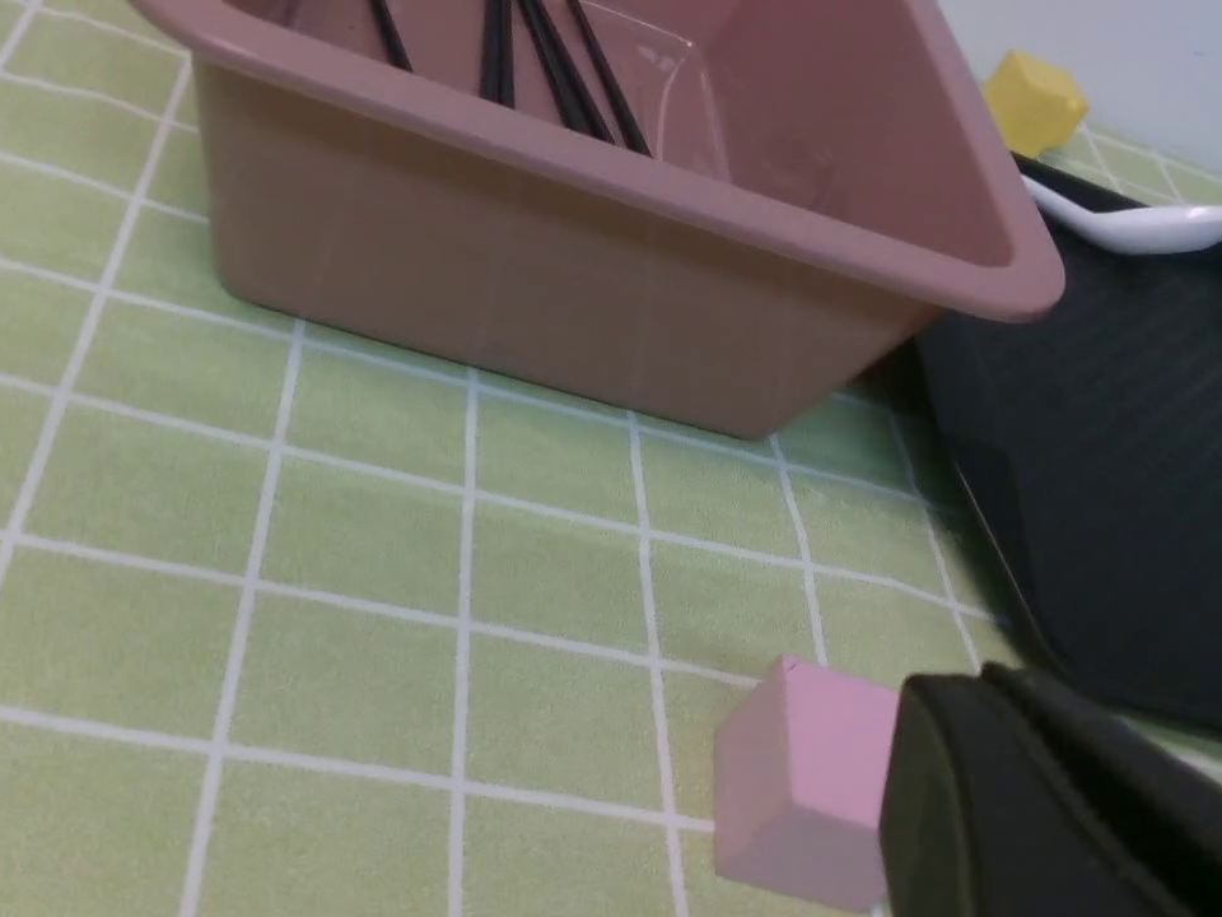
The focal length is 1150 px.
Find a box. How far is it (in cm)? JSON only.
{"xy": [540, 242], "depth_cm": 26.7}
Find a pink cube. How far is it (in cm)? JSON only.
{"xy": [812, 782], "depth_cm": 22.6}
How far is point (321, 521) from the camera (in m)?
0.264
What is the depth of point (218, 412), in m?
0.274
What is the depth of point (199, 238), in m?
0.312
